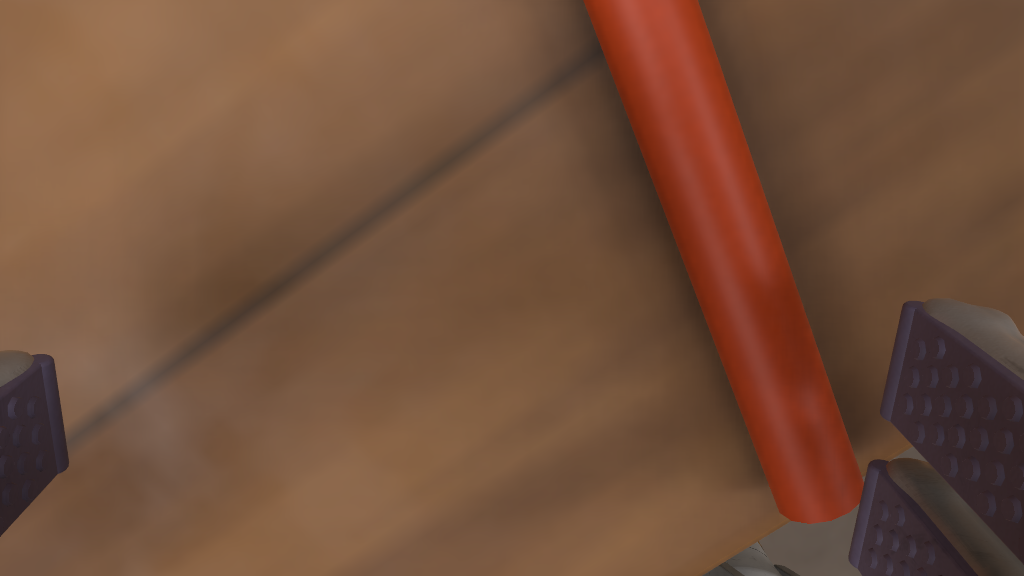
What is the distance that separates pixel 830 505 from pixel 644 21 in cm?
8.7

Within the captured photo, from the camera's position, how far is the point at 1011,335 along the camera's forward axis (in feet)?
0.366

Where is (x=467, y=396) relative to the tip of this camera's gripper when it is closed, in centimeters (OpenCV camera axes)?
(-0.3, 0.0, 3.0)

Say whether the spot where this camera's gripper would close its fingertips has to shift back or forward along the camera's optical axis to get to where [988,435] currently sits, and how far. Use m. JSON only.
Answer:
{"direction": "back", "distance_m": 0.026}

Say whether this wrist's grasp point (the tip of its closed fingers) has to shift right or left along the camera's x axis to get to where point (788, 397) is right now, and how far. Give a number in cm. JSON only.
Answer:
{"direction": "right", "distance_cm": 5.1}

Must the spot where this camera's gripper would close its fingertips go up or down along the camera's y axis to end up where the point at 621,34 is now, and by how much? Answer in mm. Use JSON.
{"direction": "up", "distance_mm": 57}

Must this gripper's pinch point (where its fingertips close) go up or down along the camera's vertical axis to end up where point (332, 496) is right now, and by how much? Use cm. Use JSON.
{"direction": "down", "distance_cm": 1.9}

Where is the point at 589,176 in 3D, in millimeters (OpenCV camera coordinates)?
(13, -19, 147)

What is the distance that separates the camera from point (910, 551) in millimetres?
118

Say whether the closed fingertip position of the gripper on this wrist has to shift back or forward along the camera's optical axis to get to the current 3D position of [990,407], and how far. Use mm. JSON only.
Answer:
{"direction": "back", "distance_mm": 27}

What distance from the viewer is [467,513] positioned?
165 mm

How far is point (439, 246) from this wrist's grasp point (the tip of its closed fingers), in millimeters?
35

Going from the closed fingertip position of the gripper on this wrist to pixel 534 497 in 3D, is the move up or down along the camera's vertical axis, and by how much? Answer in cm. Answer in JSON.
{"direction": "down", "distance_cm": 2.0}

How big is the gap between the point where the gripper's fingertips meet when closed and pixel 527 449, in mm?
36

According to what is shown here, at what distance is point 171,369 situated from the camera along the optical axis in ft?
0.510

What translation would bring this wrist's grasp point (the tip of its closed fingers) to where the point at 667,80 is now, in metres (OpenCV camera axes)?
(0.029, -0.051, -0.001)

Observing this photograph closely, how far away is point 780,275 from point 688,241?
0.016m

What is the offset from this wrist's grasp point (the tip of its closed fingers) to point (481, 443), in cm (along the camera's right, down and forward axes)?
(0.0, 0.9, 3.2)

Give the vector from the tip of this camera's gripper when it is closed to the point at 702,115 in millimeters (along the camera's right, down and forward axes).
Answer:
(34, -46, 0)
